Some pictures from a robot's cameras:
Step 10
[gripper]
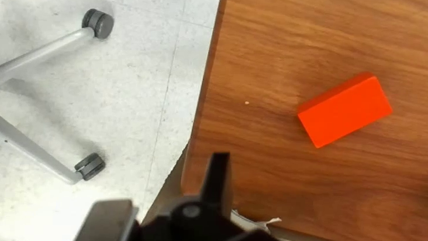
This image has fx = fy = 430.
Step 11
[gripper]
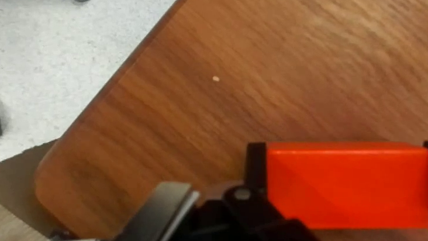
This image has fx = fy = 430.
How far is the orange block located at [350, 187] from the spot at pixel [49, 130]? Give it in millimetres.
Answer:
973 millimetres.
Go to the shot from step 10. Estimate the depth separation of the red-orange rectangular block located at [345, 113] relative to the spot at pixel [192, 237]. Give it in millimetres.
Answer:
188 millimetres.
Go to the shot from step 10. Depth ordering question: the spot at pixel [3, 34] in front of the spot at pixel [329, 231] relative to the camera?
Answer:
No.
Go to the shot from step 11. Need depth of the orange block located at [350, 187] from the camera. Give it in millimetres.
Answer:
153 millimetres.
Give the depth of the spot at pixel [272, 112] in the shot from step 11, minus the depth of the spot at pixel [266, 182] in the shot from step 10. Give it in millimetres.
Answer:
-156 millimetres.
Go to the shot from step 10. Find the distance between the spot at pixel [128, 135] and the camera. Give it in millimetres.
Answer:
1209 millimetres.
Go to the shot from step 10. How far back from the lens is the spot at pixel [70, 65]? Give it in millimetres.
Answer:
1184 millimetres.
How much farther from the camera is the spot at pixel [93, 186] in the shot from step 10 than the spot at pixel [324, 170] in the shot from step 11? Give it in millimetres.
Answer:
1093 millimetres.
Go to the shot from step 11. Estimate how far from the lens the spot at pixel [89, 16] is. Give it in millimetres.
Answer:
1002 millimetres.
